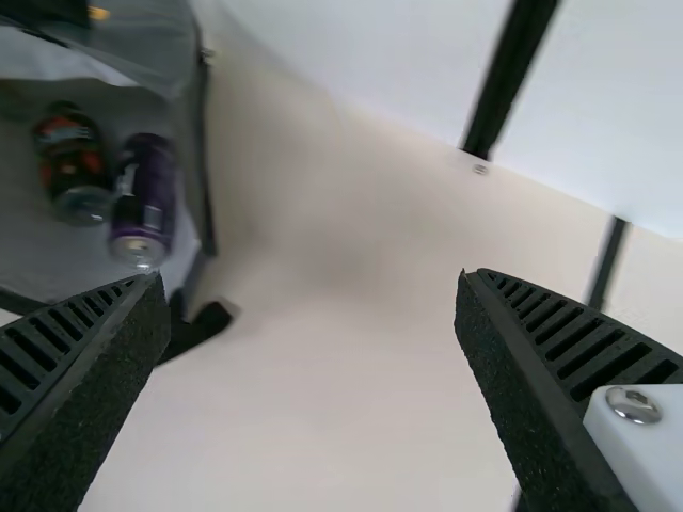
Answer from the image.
Let me know the depth of the black strap near 196,324. Reply in plain English.
From the lens, the black strap near 196,324 is about 39.6 cm away.
Which of pixel 478,470 and pixel 581,239 is the camera farther from? Reply in plain English.
Of pixel 478,470 and pixel 581,239, the one with the larger depth is pixel 581,239.
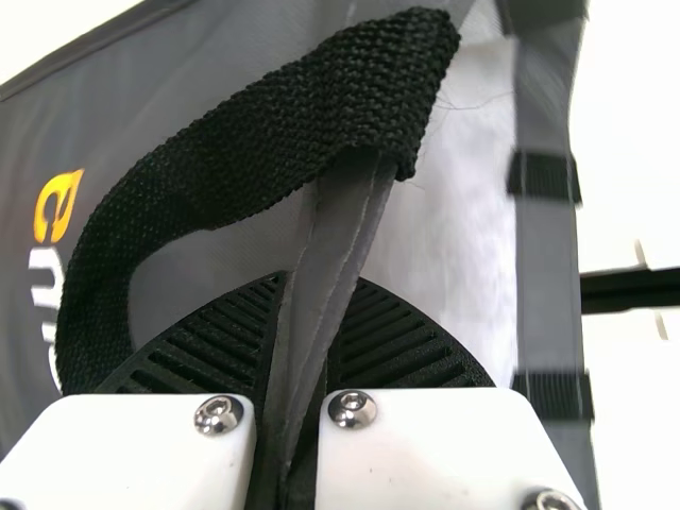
Let me know the depth of pixel 642,20. Reply in plain English.
From the lens, pixel 642,20 is about 34.3 cm away.
Which of pixel 657,260 and pixel 641,471 is the camera farther from? Reply in plain English.
Of pixel 657,260 and pixel 641,471, the one with the larger depth is pixel 641,471.
